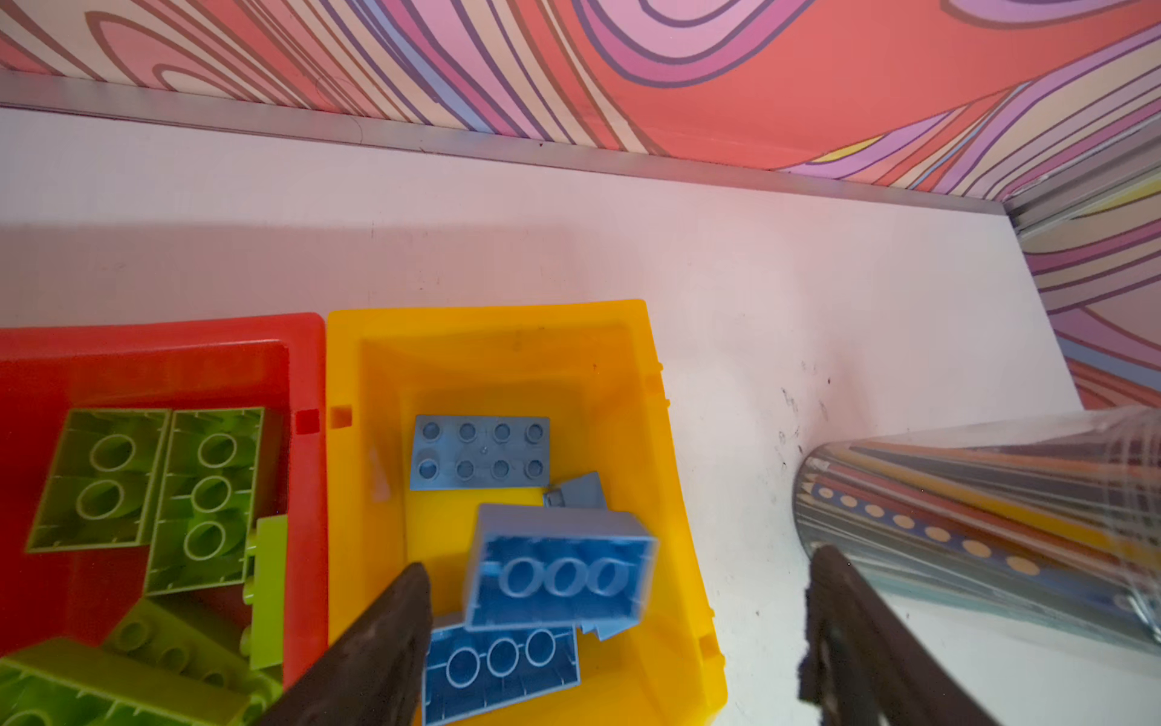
Q1. Quick one: in the image, is the green brick at pixel 224,444 right of the stud-up blue lego at pixel 469,452 or left of it? Format: JSON
A1. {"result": "left"}

Q2. To bring the red container at pixel 243,361 to the stud-up blue lego at pixel 469,452, is the motion to the right or to the left in the image? Format: JSON
A2. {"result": "right"}

Q3. From the camera's view, to reach the lime green lego at pixel 127,697, which way must the stud-up blue lego at pixel 469,452 travel horizontally? Format: JSON
A3. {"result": "left"}

Q4. The direction from the lime green lego at pixel 127,697 to the green brick at pixel 224,444 in the image: down or up? Format: JSON
A4. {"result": "up"}

Q5. The lime green lego at pixel 127,697 stays where it is. Does the stud-up blue lego at pixel 469,452 need to move up or down in the image to get there? Format: JSON
A5. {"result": "down"}

Q6. Tell me if the red container at pixel 243,361 is up or down from the lime green lego at pixel 127,697 in this photo. Format: JSON
A6. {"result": "up"}

